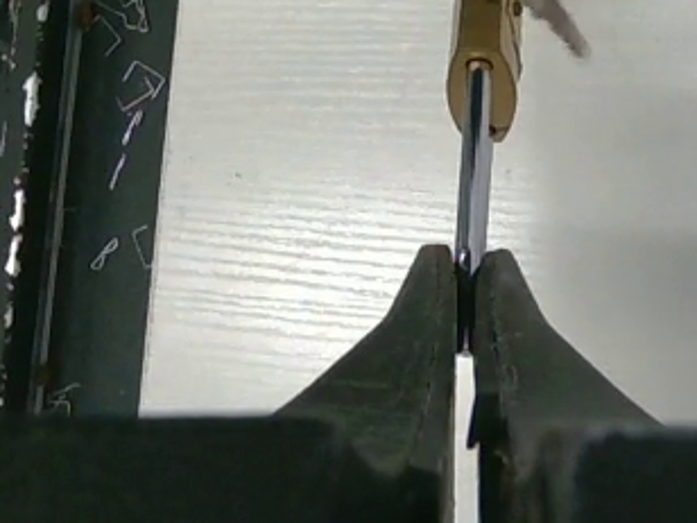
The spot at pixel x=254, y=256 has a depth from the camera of 0.272 m.
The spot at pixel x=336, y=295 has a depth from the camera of 0.265 m.
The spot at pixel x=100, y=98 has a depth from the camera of 0.304 m.
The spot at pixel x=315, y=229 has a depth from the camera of 0.266 m.
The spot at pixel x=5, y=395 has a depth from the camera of 0.294 m.
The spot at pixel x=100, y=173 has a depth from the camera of 0.304 m.
